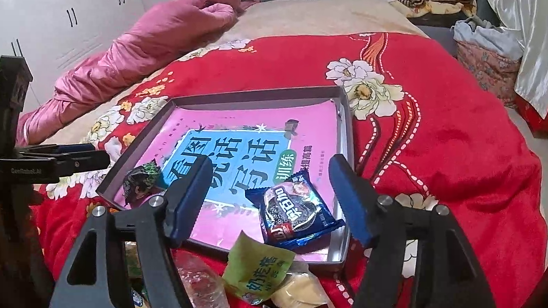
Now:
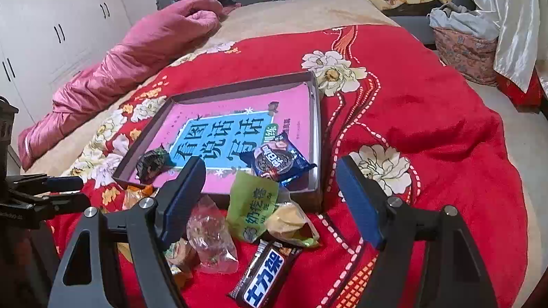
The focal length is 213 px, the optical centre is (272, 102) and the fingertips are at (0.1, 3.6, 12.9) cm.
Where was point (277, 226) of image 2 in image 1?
[287, 304]
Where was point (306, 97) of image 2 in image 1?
[333, 118]
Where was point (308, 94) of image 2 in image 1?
[335, 114]
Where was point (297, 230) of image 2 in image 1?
out of view
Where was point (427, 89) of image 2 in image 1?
[472, 122]
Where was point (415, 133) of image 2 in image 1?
[461, 181]
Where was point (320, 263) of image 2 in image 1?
out of view
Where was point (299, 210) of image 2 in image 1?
[317, 284]
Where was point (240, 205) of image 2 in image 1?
[241, 272]
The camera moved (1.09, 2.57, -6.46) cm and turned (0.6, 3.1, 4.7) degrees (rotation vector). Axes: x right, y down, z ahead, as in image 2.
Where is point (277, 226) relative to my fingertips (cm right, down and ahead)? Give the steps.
Match in image 1: (287, 304)
Lens distortion: too large to triangulate
Depth by eye: about 15.3 cm
Right of the camera: about 0.4 cm
Down from the camera: about 10.1 cm
From the fingertips = (right, down, depth) - fingertips = (0.4, 10.1, 15.3) - (0.1, 3.6, 12.9) = (0.3, 6.5, 2.4) cm
Would the fingertips close on that exact spot? no
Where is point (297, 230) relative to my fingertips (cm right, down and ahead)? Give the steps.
Match in image 1: out of view, so can't triangulate
Depth by eye: about 14.9 cm
Right of the camera: about 2.0 cm
Down from the camera: about 10.4 cm
From the fingertips = (right, down, depth) - fingertips = (2.0, 10.4, 14.9) - (0.1, 3.6, 12.9) = (1.9, 6.8, 2.0) cm
Would the fingertips close on that exact spot? no
